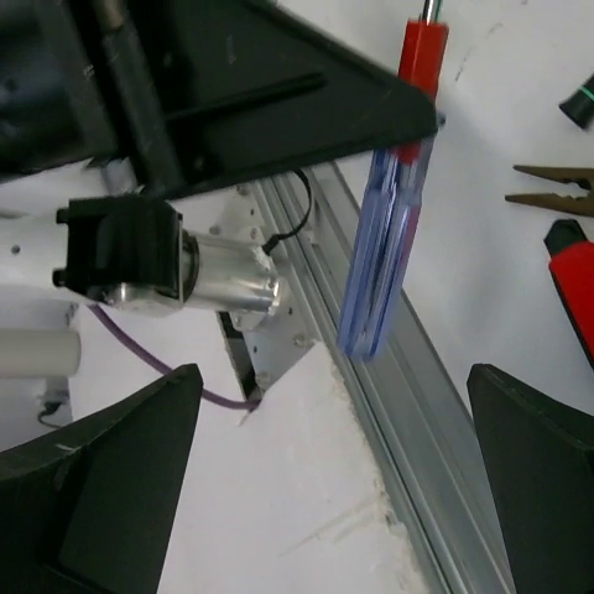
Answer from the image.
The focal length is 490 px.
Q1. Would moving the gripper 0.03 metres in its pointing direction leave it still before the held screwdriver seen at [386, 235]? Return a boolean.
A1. True

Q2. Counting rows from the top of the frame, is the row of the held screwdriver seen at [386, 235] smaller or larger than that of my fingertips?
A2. Smaller

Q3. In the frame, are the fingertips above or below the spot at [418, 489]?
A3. Above

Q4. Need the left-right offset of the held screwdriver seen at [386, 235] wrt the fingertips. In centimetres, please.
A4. Right 2 centimetres

